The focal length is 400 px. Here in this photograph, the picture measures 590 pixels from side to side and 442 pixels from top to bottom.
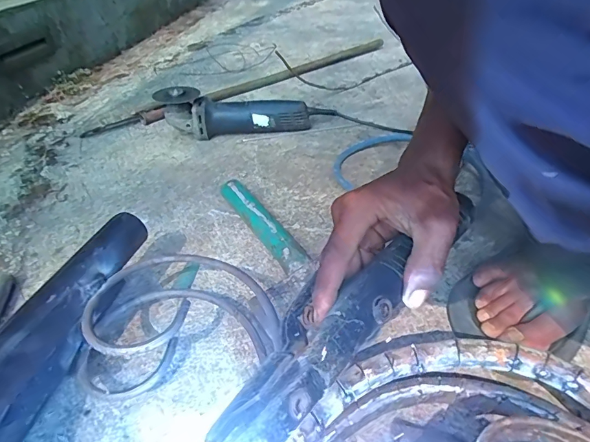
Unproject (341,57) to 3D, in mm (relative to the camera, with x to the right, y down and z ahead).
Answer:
(130, -461, 1146)

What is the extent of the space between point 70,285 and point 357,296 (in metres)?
0.25

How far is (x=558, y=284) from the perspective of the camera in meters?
0.38

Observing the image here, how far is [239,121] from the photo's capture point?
751 millimetres

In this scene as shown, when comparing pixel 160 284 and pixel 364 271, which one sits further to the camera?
pixel 160 284

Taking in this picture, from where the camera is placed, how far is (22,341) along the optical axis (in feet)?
0.98

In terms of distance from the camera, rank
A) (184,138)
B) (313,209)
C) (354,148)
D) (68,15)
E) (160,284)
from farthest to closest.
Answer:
1. (68,15)
2. (184,138)
3. (354,148)
4. (313,209)
5. (160,284)

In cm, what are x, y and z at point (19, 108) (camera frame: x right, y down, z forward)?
(-65.1, -26.6, 90.5)

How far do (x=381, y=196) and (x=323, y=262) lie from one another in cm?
6.2

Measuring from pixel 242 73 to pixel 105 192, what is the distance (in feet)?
1.98

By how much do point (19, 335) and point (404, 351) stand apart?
298 mm

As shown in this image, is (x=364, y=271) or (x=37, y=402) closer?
(x=364, y=271)

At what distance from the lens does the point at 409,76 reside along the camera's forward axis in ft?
3.28

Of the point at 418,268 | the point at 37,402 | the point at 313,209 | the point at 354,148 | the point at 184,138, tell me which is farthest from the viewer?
the point at 184,138

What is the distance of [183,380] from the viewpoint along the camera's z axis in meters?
0.37

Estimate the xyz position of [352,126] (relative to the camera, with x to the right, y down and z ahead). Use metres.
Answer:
(0.111, -0.185, 0.802)

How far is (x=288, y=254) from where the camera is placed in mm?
455

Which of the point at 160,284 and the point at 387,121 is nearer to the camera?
the point at 160,284

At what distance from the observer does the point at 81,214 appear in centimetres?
58.4

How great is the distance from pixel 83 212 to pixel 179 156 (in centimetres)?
20.4

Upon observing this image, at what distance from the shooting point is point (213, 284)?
18.30 inches

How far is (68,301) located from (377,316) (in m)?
0.26

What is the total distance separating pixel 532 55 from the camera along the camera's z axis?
0.601 ft
